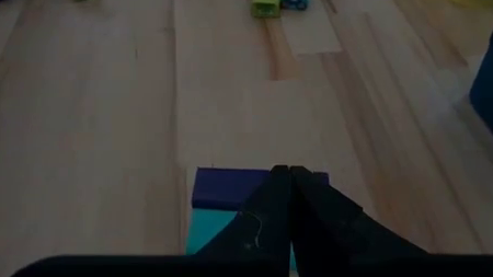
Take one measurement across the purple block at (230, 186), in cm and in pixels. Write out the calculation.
True size ≈ 2.3 cm
Opposite edges: (229, 210), (231, 169)
Size in the image = √((231 - 229)² + (210 - 169)²) = 41 px
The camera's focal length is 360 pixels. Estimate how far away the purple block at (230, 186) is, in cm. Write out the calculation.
Distance from the camera = focal length · true size / size in the image = 360 · 2.3 / 41 = 20.2 cm
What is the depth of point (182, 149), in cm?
23.0
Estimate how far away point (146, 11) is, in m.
0.32
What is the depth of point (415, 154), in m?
0.23
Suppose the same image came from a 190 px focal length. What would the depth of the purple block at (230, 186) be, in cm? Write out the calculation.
Distance from the camera = focal length · true size / size in the image = 190 · 2.3 / 41 = 10.7 cm
